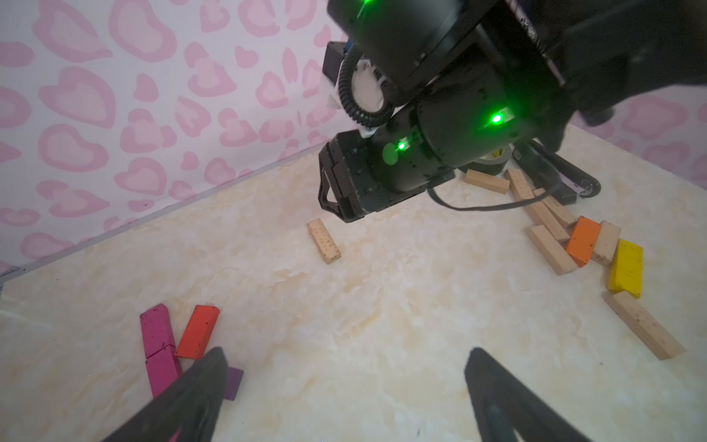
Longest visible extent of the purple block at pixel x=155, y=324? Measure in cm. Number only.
5.7

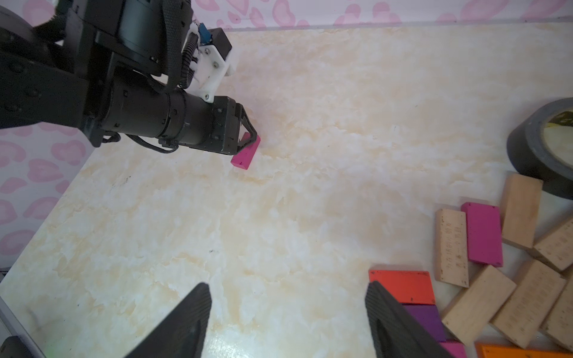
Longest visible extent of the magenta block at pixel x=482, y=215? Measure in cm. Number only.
6.1

